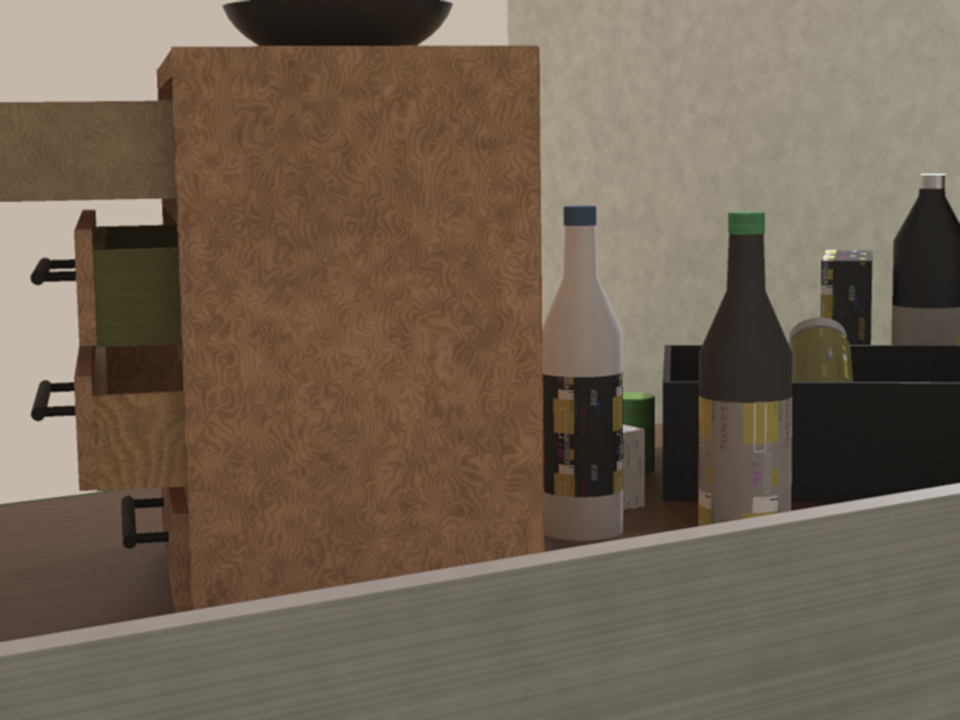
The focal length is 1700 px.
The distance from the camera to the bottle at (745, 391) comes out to 1.36m.
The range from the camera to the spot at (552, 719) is 0.86m.
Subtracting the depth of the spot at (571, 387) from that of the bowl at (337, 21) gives -0.27m.
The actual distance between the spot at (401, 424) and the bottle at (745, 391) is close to 0.31m.
